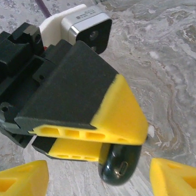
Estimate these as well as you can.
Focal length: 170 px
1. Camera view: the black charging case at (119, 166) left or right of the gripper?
I'm going with right.
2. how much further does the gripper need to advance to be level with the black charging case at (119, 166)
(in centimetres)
I'd say 0.5 centimetres.
